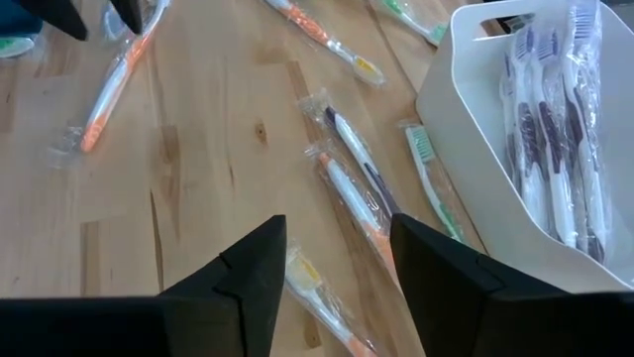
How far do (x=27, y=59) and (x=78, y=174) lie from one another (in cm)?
11.7

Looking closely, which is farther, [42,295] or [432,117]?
[432,117]

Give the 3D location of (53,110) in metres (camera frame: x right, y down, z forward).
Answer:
(-0.194, -0.049, 0.237)

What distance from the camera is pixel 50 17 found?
0.188m

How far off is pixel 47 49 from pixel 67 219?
154 mm

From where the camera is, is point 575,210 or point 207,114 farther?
point 207,114

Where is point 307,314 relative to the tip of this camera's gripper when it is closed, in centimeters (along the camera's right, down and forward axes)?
(-1.5, 6.7, 8.9)

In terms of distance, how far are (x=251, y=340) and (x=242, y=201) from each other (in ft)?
0.535

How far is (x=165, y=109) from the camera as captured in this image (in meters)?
0.249

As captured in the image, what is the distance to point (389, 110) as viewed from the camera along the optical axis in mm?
273

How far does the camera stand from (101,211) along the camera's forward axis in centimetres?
21.1

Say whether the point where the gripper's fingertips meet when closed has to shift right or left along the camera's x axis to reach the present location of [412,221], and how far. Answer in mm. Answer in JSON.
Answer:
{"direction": "right", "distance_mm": 19}

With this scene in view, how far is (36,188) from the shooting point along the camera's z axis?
0.695 ft

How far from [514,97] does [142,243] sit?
0.285 m

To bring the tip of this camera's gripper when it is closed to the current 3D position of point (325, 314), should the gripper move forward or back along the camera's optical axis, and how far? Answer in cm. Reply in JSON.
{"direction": "forward", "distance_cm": 8.3}

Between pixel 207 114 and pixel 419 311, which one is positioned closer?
pixel 419 311

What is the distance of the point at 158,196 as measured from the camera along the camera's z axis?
0.219 metres

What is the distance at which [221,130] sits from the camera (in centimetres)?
24.7

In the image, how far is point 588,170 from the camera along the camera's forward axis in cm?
19.7

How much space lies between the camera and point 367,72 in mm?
279

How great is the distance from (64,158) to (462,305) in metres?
0.261

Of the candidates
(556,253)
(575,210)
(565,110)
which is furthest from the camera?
(565,110)

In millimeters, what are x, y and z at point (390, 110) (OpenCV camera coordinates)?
(64, -55, 273)

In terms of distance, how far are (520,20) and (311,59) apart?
16.9cm

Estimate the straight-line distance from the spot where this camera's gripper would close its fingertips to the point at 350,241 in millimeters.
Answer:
116

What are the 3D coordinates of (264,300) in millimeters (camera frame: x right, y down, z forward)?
(-12, 30, 77)

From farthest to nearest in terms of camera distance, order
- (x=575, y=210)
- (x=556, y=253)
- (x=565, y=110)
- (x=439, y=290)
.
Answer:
(x=565, y=110)
(x=575, y=210)
(x=556, y=253)
(x=439, y=290)
